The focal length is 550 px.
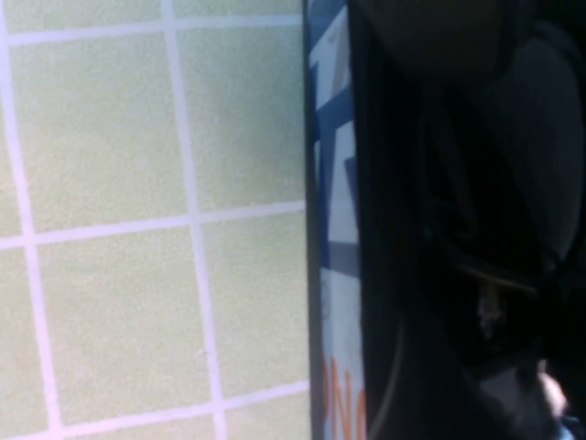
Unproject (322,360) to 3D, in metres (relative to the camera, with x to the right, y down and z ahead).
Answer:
(0.008, 0.034, 0.146)

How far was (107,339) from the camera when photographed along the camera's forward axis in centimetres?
14.0

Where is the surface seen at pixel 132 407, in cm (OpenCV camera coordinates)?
(-4.0, 4.4, 14.1)

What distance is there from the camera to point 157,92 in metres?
0.141

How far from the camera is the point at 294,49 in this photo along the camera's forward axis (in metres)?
0.147

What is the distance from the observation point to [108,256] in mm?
140

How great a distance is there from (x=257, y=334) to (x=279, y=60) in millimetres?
72

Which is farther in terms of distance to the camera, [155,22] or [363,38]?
[155,22]

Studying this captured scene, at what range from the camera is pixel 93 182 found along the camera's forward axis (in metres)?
0.139

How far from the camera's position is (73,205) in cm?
13.8

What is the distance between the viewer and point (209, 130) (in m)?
0.143

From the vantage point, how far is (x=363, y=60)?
10.3cm

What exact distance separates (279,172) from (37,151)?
0.060 m

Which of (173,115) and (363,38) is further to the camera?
(173,115)

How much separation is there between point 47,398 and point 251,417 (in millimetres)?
51

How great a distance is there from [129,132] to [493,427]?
0.108m

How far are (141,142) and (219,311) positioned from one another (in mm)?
47

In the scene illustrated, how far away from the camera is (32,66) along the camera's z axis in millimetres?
136

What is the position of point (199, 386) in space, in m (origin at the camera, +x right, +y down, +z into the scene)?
(-0.024, 0.040, 0.144)

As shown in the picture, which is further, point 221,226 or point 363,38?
point 221,226
